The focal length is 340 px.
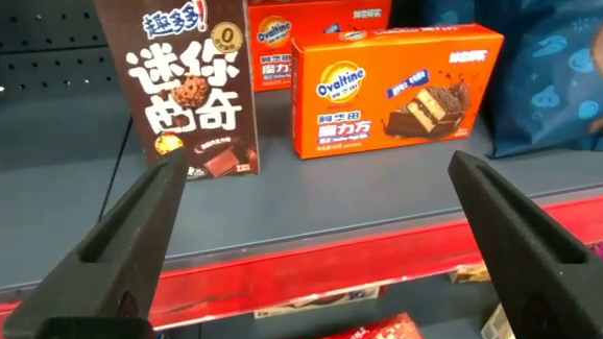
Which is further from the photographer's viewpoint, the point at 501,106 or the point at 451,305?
the point at 451,305

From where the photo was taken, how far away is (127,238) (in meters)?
0.08

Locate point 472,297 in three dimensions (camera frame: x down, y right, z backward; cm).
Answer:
(24.6, 32.6, -65.2)

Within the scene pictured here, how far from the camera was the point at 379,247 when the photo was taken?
24.6 centimetres

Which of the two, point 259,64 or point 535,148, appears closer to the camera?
point 535,148

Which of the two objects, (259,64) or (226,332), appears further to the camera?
(226,332)

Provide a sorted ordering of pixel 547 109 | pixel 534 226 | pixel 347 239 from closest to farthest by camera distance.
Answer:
pixel 534 226 → pixel 347 239 → pixel 547 109

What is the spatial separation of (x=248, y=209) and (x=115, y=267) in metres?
0.19

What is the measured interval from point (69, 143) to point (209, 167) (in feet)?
0.57

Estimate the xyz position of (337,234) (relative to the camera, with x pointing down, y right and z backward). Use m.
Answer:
(0.046, 0.025, -0.243)

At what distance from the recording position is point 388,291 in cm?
65.9

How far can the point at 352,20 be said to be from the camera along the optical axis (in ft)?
1.31

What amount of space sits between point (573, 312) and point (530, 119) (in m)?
0.28

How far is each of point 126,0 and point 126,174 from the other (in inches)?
6.18

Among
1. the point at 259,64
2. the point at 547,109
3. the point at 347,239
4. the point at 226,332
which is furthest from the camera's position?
the point at 226,332

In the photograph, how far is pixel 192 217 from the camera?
0.841 ft

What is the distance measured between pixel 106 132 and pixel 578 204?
438 mm

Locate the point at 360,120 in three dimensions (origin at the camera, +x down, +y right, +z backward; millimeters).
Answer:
(-42, 50, -293)

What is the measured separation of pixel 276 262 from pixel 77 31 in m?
0.37

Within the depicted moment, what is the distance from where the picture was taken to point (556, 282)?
2.82 inches

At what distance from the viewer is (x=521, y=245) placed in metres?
0.08

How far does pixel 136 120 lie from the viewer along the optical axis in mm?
246

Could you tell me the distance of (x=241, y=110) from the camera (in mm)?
253
